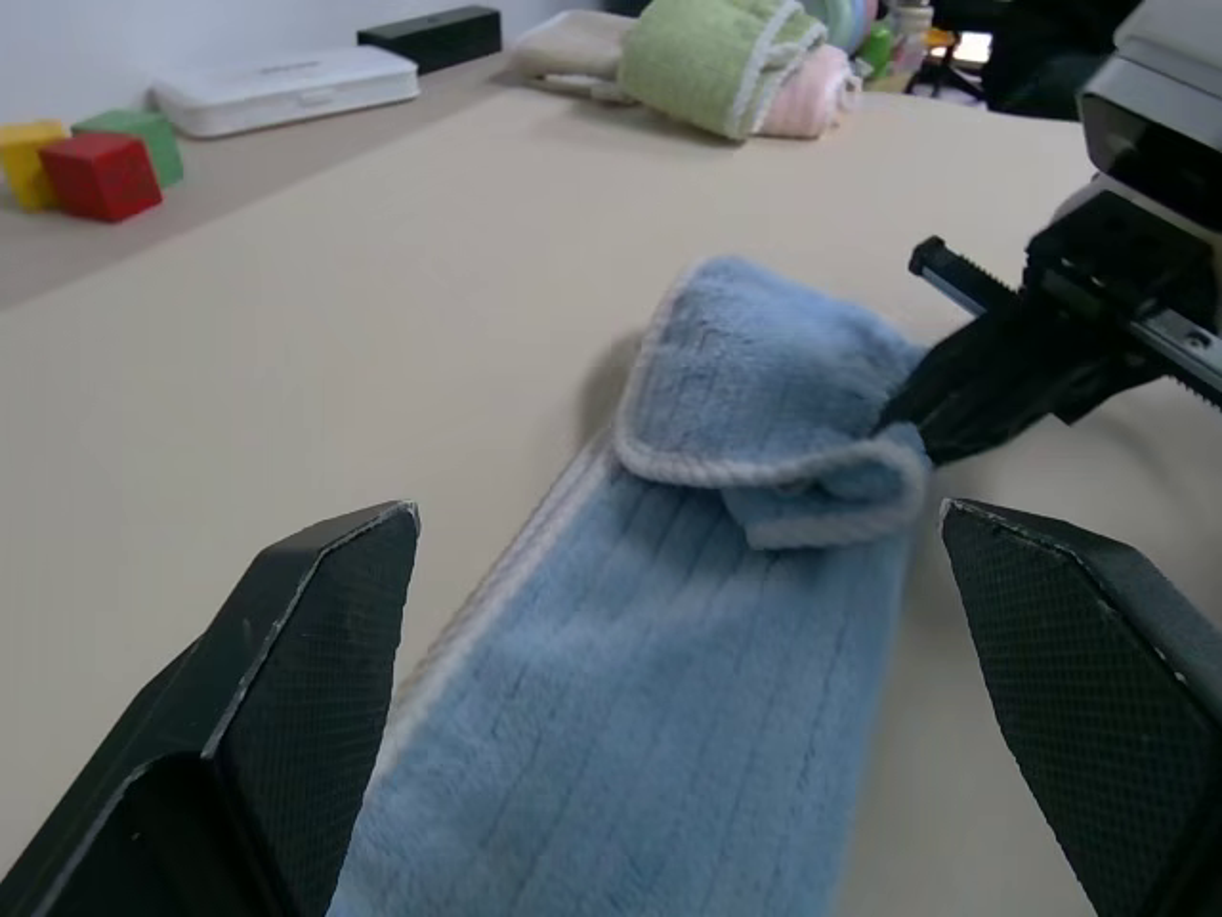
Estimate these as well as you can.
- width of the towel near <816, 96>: 5.2 cm.
